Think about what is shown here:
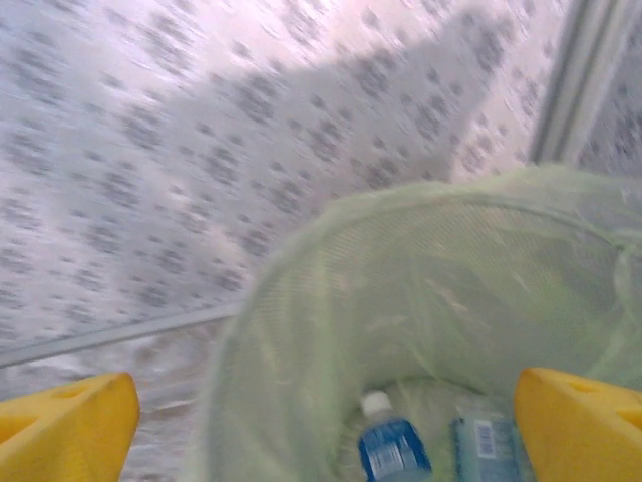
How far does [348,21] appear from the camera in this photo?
0.334m

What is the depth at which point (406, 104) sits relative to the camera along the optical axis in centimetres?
40.3

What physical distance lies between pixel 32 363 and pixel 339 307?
21.04 inches

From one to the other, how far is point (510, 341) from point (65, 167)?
45.5 cm

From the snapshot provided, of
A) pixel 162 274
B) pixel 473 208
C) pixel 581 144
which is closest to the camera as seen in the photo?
pixel 473 208

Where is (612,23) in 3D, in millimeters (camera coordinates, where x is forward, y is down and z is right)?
(336, -188, 251)

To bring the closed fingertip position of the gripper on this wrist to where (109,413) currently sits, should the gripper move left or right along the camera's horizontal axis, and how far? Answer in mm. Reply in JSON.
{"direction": "left", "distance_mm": 46}

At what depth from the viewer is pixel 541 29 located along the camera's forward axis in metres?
0.364

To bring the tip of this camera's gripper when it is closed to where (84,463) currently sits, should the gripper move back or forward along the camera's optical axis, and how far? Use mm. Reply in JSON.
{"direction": "back", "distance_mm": 19}

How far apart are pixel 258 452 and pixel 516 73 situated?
0.410 metres

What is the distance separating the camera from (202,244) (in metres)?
0.506

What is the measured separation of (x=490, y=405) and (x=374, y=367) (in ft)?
0.399

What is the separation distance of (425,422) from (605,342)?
0.229 metres

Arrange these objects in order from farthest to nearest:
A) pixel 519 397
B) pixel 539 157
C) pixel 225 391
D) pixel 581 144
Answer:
pixel 539 157
pixel 581 144
pixel 225 391
pixel 519 397

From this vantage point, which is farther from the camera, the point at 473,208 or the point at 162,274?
the point at 162,274

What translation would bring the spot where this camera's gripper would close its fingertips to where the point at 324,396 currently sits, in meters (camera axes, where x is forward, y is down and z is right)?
(0.240, 0.097, 0.001)

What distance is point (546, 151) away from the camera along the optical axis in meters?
0.450

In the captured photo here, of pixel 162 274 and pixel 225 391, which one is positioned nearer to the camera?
pixel 225 391

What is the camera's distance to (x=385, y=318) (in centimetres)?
35.3

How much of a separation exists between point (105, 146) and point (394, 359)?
1.204 ft

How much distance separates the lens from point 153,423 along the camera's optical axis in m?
0.486

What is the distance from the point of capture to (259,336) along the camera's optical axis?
0.768ft

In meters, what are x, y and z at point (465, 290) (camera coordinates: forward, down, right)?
(0.319, 0.040, 0.117)

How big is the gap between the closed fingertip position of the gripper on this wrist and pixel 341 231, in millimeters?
175

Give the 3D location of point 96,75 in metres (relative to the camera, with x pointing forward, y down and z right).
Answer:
(0.335, -0.143, -0.195)

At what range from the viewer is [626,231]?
0.702 feet

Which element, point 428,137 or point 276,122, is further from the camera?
point 428,137
